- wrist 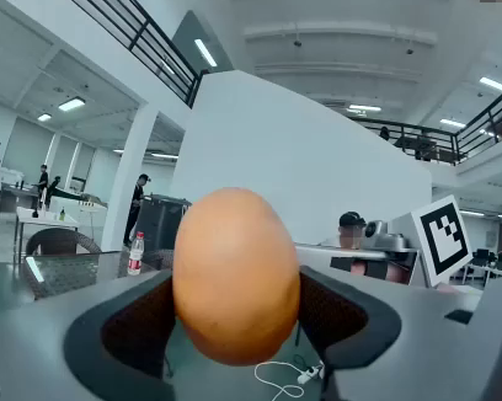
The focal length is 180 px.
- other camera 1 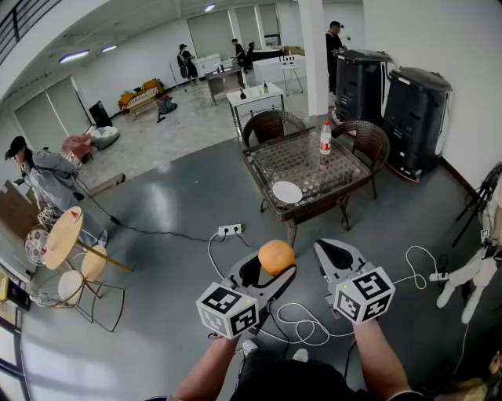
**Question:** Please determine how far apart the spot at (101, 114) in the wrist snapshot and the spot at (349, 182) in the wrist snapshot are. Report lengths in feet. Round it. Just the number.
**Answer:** 17

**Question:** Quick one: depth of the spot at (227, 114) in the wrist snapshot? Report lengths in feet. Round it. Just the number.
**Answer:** 10

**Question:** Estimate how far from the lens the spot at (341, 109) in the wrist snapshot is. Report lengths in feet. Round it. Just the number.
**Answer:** 21

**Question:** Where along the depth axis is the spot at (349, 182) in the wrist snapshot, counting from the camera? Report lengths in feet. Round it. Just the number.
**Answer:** 8

